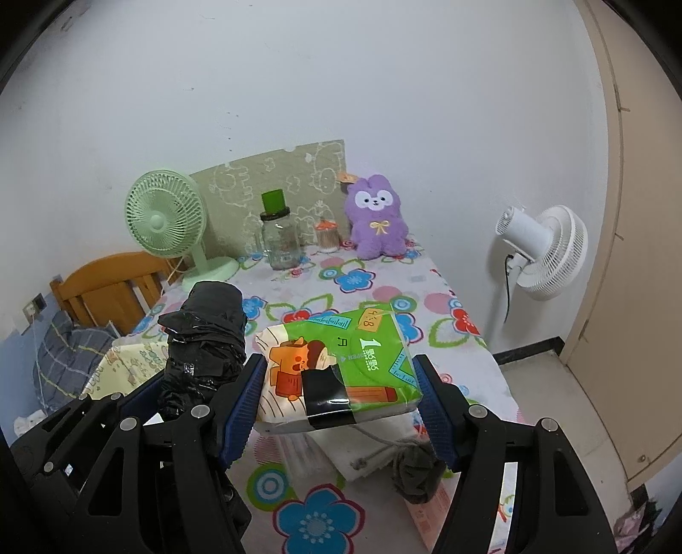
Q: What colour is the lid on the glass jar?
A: Green
Q: How far from the camera would you say the green tissue pack at [341, 367] is? Tell me briefly.
A: About 10.9 cm from the camera.
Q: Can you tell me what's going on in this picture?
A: A black gripper holds a colourful packet above a table with a floral cover, with two fans, a glass jar and a plush toy around it in a small room.
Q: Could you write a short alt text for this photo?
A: A robotic gripper grasps a soft packet over a flower-patterned tabletop.
